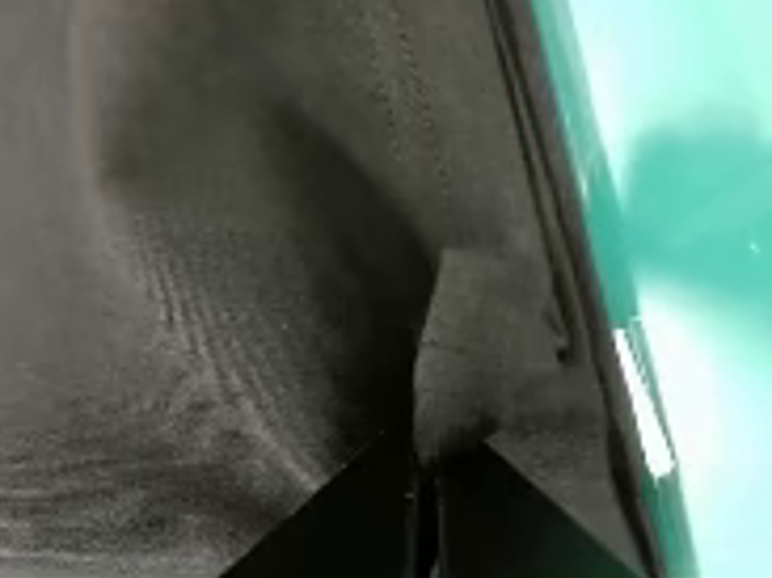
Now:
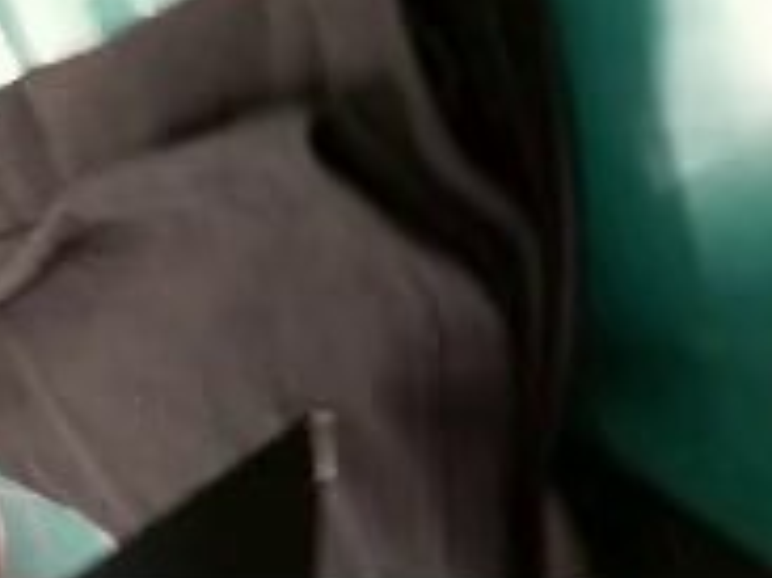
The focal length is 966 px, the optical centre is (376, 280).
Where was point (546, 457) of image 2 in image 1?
on the gripper
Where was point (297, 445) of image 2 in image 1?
on the gripper
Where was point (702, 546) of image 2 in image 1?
on the gripper
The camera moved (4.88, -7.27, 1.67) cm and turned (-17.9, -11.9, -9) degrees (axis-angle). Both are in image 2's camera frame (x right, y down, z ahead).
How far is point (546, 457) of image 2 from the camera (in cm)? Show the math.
Match in image 1: it moves with the camera, so can't triangulate
Estimated depth ≈ 14.7 cm
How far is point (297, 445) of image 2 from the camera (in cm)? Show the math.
Match in image 1: it moves with the camera, so can't triangulate
Estimated depth ≈ 14.9 cm
